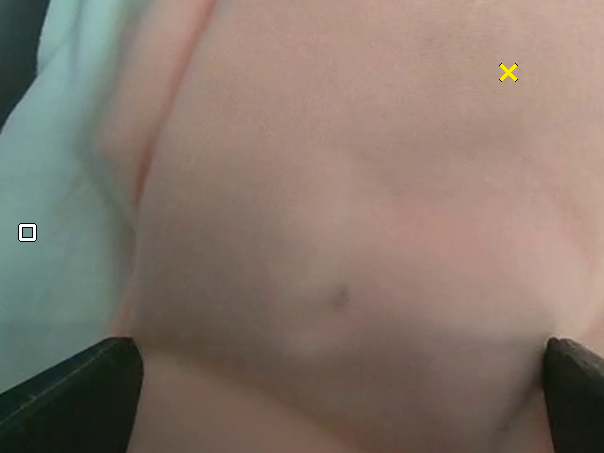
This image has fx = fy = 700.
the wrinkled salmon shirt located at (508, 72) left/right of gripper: right
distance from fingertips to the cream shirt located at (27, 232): 6.5 centimetres
